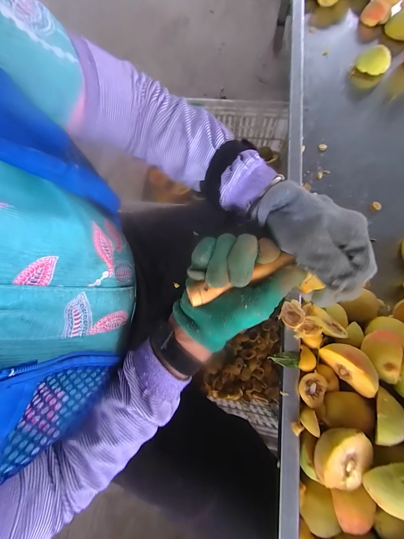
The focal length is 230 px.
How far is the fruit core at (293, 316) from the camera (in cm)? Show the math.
Endpoints: (292, 299), (292, 329)
Real size ≈ 3.9 cm
Size in pixels = 329 - 299 = 30 px
Depth = focal length × real size / size in pixels = 230 × 3.9 / 30 = 29.9 cm
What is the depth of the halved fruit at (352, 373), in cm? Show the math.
Endpoints: (320, 348), (376, 393)
Real size ≈ 8.3 cm
Size in pixels = √((376 - 320)² + (393 - 348)²) = 72 px
Depth = focal length × real size / size in pixels = 230 × 8.3 / 72 = 26.5 cm
